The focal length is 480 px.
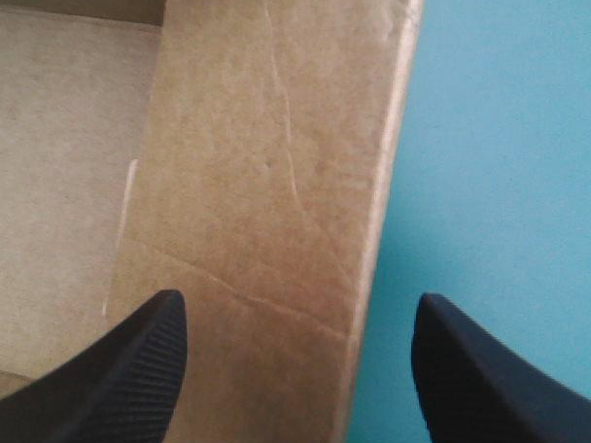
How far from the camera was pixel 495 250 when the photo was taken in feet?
0.69

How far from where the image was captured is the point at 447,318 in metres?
0.10

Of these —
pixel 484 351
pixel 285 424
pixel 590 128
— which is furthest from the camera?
pixel 590 128

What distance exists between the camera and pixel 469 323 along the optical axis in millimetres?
102

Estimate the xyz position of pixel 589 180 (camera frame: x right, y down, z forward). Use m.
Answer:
(0.123, -0.017, 0.203)

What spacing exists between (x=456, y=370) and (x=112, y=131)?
7.33 inches

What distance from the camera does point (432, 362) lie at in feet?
0.36

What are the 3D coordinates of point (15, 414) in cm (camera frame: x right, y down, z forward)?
(-3.9, 2.7, 6.9)

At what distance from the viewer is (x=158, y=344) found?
10.1cm

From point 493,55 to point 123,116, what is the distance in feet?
0.55

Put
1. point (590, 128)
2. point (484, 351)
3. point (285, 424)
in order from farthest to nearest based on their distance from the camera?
point (590, 128) > point (285, 424) > point (484, 351)

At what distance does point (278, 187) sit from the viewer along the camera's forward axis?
0.13m

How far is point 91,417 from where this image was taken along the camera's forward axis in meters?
0.07

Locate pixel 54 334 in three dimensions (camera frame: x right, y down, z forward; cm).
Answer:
(-11.3, 5.3, 22.9)

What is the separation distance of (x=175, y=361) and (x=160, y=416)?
12 mm

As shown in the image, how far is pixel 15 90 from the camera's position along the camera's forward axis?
0.23 m

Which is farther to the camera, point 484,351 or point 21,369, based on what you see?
point 21,369

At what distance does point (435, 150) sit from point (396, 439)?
0.13m

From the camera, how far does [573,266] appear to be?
20.5 cm

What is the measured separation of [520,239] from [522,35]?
0.09 meters

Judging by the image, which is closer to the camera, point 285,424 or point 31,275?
point 285,424

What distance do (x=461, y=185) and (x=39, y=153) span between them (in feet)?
0.64
